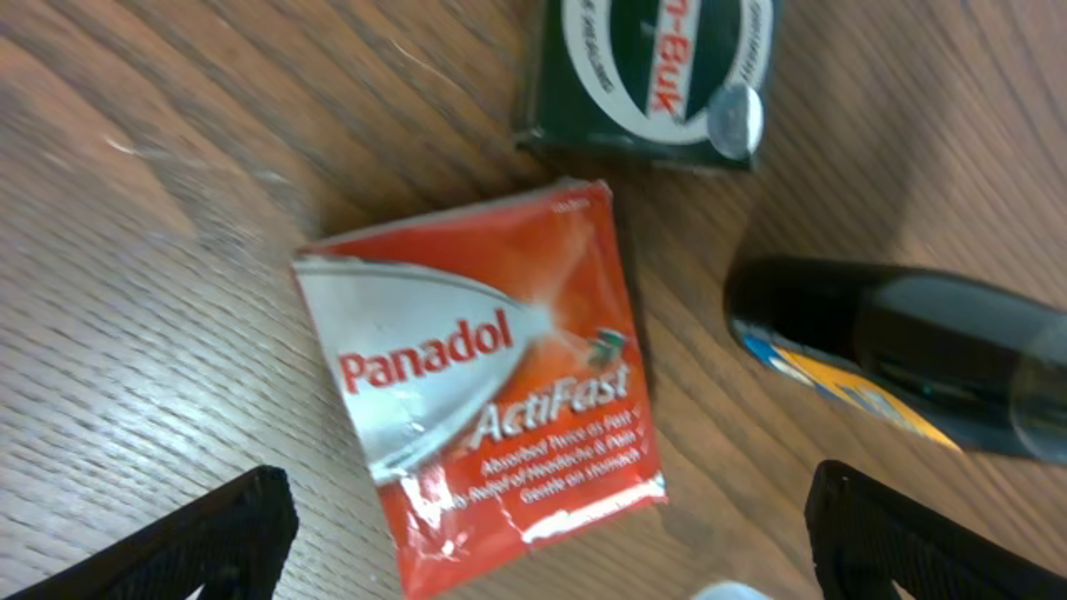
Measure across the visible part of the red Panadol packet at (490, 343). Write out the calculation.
Physical span ≈ 8.1 cm
Endpoints: (445, 212), (558, 537)
Span in the image = √((558 - 445)² + (537 - 212)²) = 344 px
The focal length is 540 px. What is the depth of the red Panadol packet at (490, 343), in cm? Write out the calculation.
Depth = focal length × physical span / span in the image = 540 × 8.1 / 344 = 12.7 cm
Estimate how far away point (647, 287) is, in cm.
16.6
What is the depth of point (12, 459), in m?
0.13
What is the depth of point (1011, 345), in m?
0.10
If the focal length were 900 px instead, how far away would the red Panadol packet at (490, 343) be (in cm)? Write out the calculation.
Depth = focal length × physical span / span in the image = 900 × 8.1 / 344 = 21.2 cm
